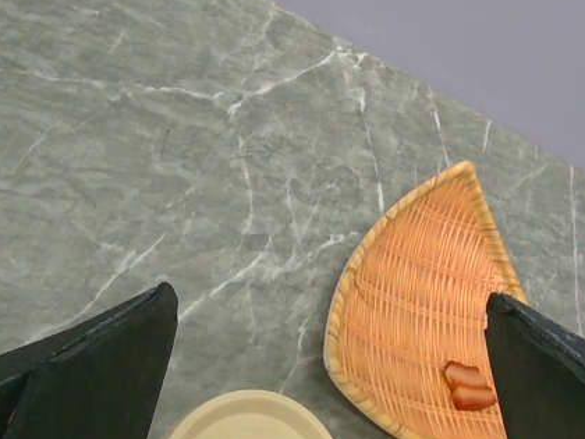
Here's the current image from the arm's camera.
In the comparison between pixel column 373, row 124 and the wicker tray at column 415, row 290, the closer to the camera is the wicker tray at column 415, row 290.
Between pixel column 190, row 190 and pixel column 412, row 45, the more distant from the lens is pixel column 412, row 45.
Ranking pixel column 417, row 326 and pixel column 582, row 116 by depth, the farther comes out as pixel column 582, row 116.
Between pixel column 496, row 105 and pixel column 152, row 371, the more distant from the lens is pixel column 496, row 105.
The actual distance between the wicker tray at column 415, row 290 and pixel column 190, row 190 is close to 18.7 centimeters.
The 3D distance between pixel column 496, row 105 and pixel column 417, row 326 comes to 33.6 centimeters.
